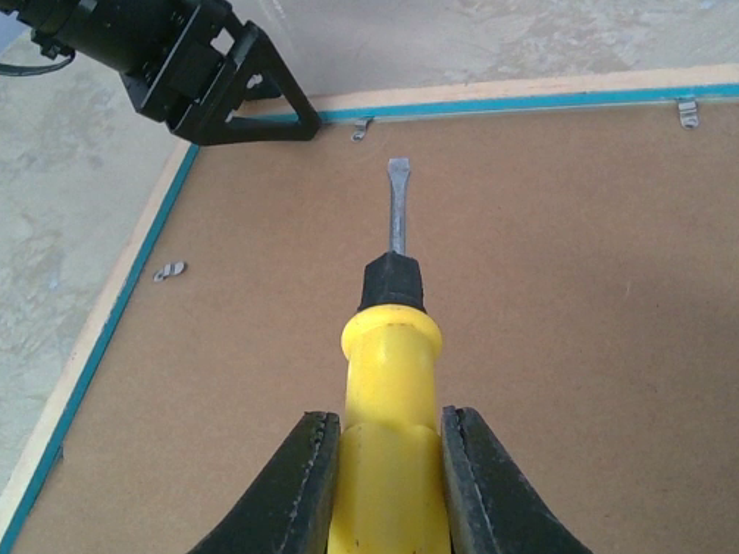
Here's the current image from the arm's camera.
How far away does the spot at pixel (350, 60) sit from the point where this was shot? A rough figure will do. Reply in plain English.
Around 394 millimetres.
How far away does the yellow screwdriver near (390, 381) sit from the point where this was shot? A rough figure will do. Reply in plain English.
Around 96 millimetres.
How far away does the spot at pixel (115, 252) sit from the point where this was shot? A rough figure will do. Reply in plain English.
Around 377 millimetres.
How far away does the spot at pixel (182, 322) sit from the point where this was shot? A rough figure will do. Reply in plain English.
Around 316 millimetres.
